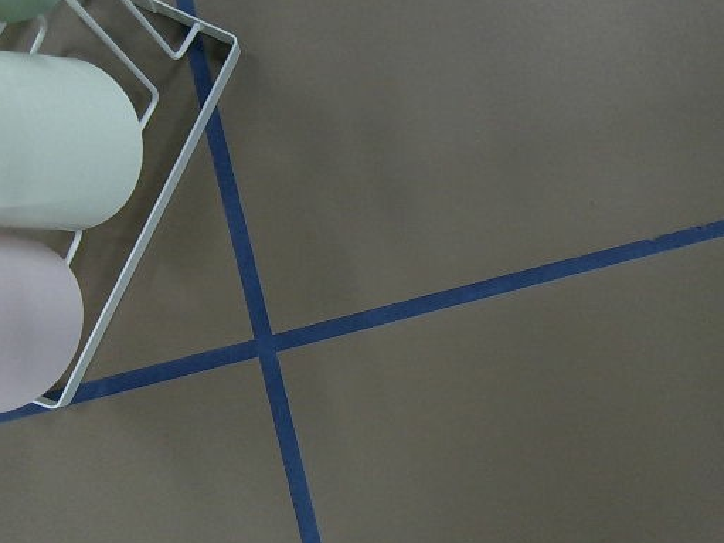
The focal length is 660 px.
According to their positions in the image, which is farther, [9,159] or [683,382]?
[683,382]

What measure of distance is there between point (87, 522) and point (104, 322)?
10.8 centimetres

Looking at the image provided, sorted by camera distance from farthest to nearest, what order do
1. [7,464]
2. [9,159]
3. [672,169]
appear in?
[672,169] > [7,464] > [9,159]

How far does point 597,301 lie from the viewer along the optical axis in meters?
0.383

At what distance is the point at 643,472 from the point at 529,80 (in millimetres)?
241

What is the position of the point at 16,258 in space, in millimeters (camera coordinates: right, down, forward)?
(-133, -5, 259)

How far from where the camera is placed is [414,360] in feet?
1.233

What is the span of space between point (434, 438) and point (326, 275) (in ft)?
0.364

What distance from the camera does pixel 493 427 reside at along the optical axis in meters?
0.373

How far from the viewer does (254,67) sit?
39.1 cm

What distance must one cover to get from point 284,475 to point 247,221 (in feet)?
0.472

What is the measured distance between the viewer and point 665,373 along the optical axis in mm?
380

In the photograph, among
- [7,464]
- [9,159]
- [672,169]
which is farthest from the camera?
[672,169]

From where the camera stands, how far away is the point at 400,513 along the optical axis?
367mm

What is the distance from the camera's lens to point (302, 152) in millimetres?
387

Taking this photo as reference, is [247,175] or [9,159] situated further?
[247,175]

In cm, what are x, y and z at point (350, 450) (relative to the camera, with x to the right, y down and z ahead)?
(-0.6, 10.0, 37.0)

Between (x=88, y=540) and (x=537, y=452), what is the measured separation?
9.88 inches

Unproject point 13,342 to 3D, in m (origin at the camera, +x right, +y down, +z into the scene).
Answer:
(-0.130, 0.026, 0.250)

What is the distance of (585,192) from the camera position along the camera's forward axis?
15.35 inches

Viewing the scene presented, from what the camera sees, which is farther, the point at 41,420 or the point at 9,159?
the point at 41,420

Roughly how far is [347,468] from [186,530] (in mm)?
93

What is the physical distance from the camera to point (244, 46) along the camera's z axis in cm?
39.3
